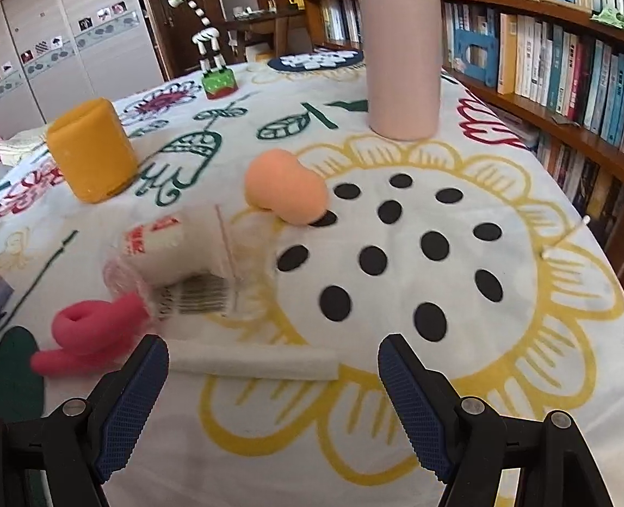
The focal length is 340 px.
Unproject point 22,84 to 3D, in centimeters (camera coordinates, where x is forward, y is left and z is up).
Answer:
(217.9, 297.3, 180.4)

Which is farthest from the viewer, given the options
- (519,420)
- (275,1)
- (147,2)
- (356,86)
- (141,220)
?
(147,2)

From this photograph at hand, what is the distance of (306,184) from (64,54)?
12.379ft

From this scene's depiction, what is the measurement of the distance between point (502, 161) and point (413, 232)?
0.389 ft

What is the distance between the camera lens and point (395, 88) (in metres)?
0.232

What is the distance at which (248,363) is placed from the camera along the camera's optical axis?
14.2 centimetres

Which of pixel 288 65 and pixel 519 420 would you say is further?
pixel 288 65

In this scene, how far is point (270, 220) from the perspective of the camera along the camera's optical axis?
208mm

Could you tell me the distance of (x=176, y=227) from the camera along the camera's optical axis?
160 millimetres

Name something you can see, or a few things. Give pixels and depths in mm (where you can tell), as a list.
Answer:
- orange sponge [284, 189]: 187 mm
- white roll [170, 263]: 157 mm
- tall pink flask [401, 45]: 204 mm
- orange cup [91, 151]: 223 mm
- white foam stick [257, 363]: 142 mm
- cotton swab [564, 237]

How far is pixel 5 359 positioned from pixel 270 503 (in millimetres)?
197

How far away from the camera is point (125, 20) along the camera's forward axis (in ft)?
7.689

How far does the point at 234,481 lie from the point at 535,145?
2.970ft

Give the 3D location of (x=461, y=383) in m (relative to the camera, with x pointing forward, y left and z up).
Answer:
(0.124, -0.064, -0.054)

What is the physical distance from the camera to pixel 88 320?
119 millimetres

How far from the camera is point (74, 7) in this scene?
6.515 feet

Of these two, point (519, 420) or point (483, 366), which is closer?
point (519, 420)

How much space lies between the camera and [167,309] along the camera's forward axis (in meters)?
0.168
